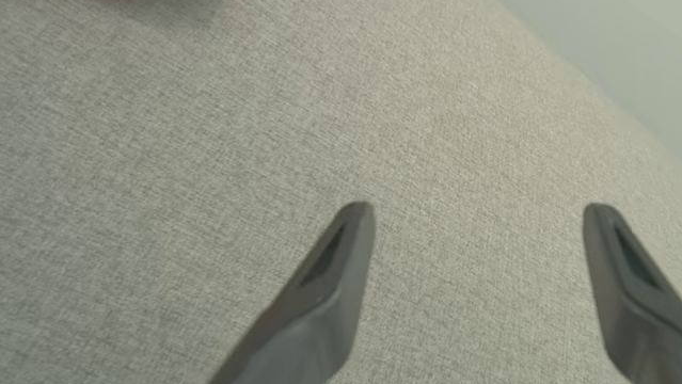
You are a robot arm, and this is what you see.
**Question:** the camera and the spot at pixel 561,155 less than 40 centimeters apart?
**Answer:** Yep

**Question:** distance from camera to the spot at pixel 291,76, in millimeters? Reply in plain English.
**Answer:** Relative to the camera, the spot at pixel 291,76 sits at a depth of 231 millimeters.

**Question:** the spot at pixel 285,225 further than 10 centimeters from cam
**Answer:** Yep

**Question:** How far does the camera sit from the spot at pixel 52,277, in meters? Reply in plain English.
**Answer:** From the lens, the spot at pixel 52,277 is about 0.163 meters away.

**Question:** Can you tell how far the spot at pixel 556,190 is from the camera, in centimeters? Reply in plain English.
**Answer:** The distance between the lens and the spot at pixel 556,190 is 28.4 centimeters.

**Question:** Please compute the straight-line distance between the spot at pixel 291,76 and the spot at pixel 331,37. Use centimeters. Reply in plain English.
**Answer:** In the real scene, the spot at pixel 291,76 and the spot at pixel 331,37 are separated by 3.9 centimeters, point to point.

